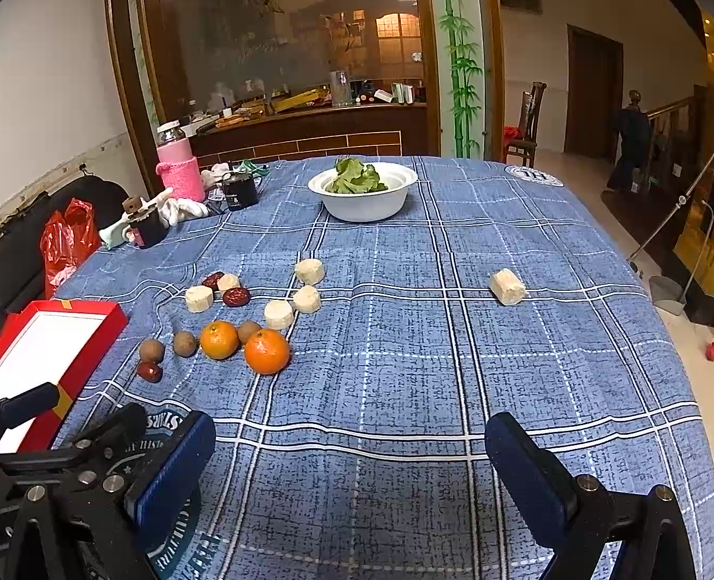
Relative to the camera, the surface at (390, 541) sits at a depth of 13.6 cm.
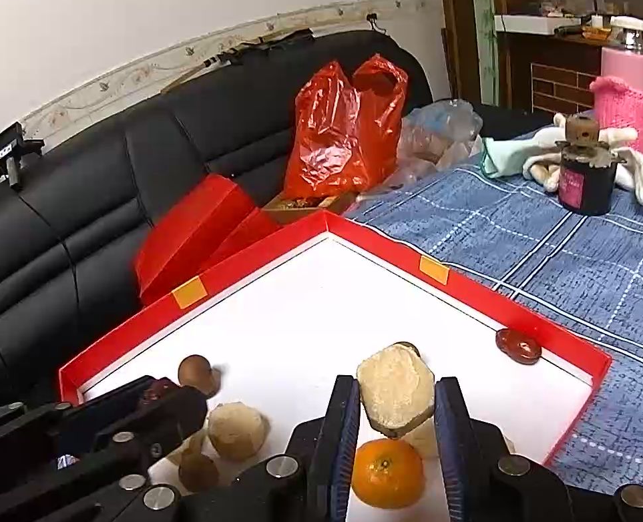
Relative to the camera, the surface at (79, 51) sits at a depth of 96.7 cm.
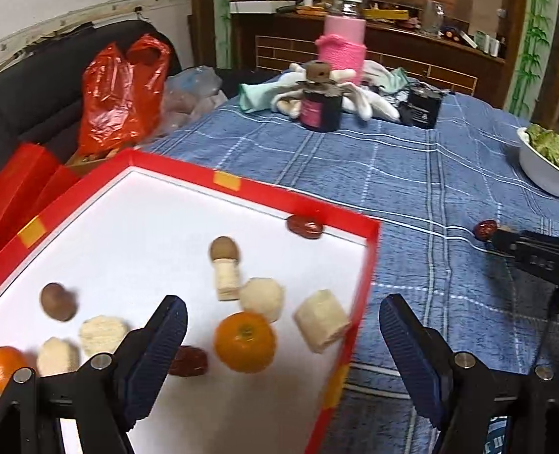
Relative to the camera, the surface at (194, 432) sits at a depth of 13.2 cm.
